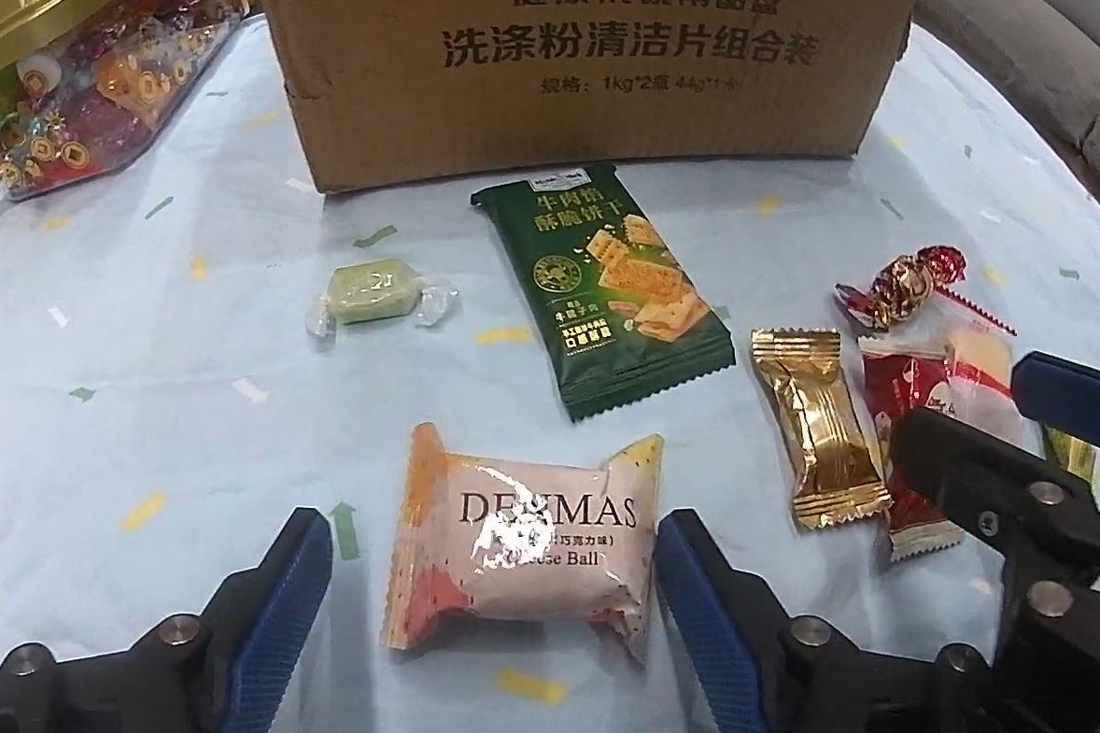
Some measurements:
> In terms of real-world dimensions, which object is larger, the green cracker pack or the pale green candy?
the green cracker pack
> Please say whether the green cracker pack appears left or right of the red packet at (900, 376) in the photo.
left
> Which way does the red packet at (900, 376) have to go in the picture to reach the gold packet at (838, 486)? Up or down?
down
